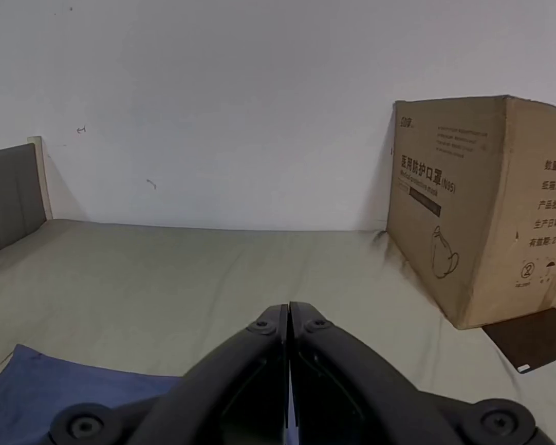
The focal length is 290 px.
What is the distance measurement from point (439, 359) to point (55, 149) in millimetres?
1533

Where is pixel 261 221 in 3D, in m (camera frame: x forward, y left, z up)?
(1.119, 0.062, 0.002)

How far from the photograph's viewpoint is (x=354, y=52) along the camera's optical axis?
88.3 centimetres

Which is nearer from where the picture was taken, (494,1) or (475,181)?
(475,181)

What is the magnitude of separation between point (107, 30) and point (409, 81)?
1.206 m

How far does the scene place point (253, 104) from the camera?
96.3 centimetres

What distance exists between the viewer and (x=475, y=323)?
53.9 cm

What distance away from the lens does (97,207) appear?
1127mm

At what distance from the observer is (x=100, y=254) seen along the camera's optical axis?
0.865 metres

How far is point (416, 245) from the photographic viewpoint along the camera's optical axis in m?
0.812

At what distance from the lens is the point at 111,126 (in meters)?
1.003

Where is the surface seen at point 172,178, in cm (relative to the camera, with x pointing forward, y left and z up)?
(107.0, 40.8, 16.0)

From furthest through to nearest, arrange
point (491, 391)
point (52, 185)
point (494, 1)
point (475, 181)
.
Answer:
point (52, 185), point (494, 1), point (475, 181), point (491, 391)

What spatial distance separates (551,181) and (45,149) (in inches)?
69.17

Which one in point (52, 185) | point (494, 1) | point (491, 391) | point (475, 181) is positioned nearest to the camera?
point (491, 391)

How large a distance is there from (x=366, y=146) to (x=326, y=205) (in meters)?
0.269

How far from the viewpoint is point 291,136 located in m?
1.002

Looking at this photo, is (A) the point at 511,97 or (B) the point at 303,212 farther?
(B) the point at 303,212

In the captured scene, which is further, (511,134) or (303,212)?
(303,212)

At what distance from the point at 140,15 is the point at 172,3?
0.453ft

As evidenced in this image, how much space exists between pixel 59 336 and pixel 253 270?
535mm

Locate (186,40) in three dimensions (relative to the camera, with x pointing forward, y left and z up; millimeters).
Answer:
(881, 342, 643)

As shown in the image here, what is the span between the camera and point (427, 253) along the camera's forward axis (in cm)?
73.1
